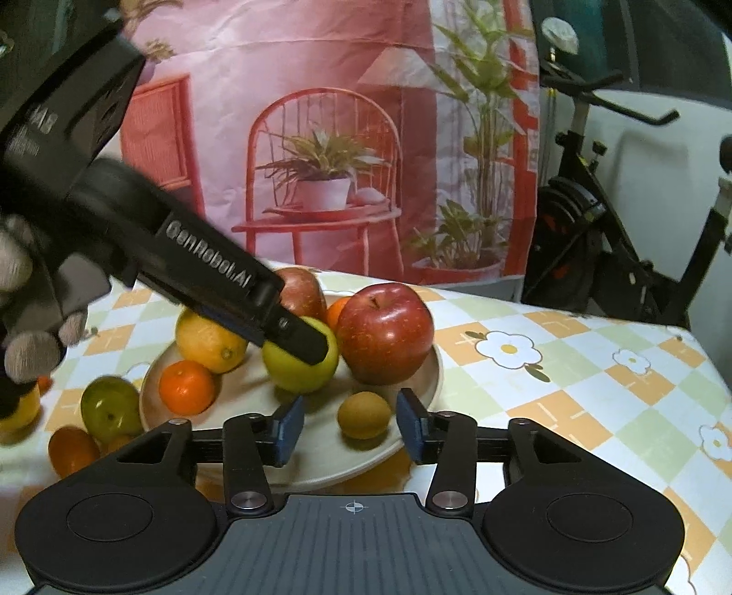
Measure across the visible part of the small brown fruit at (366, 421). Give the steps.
Physical size ≈ 2.6 cm
Edges: (357, 393), (372, 439)
Apparent size = √((372 - 357)² + (439 - 393)²) = 48 px
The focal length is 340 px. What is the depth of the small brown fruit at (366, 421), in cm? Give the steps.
Depth = focal length · physical size / apparent size = 340 · 2.6 / 48 = 18.4 cm
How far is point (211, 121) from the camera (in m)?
0.69
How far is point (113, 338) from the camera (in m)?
0.30
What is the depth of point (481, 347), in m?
0.26
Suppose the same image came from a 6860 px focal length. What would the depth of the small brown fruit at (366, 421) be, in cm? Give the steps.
Depth = focal length · physical size / apparent size = 6860 · 2.6 / 48 = 371.6 cm
